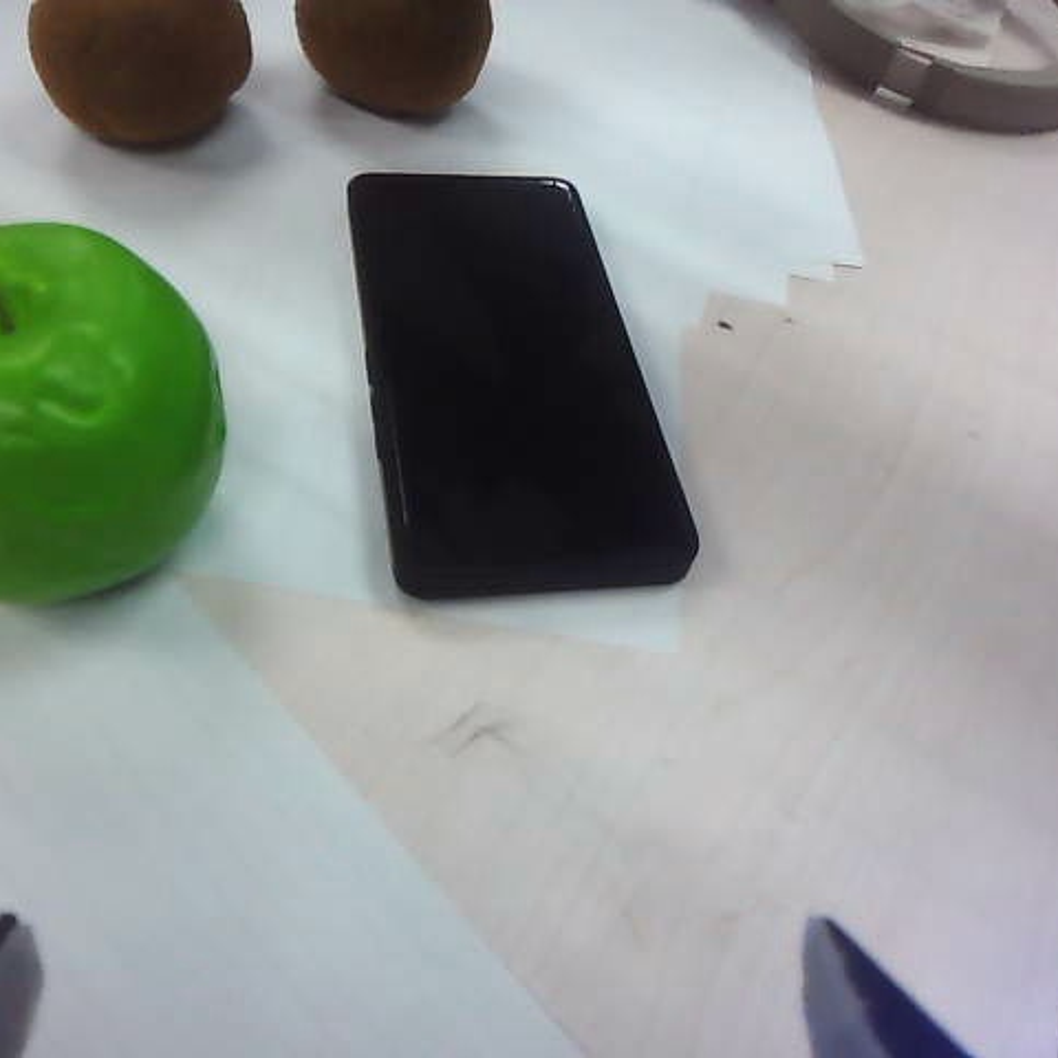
1. If the image were wrongly displayed as its mirror image, which way would one look from the black phone to find the brown fuzzy kiwi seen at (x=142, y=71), right or left?
right
2. If you rotated the image a half turn, which side of the black phone would the brown fuzzy kiwi be on, right or left?
right
3. To shove the white paper seen at (x=82, y=770) toward the middle of the image, which side of it do you press on, left or right?
left
4. A scan reads the image's pixels row by row starting from the bottom. Which does it reach first, the brown fuzzy kiwi or the black phone?
the black phone
5. To centre the white paper seen at (x=82, y=770) in the frame, would a left or right pan of the camera help?
left
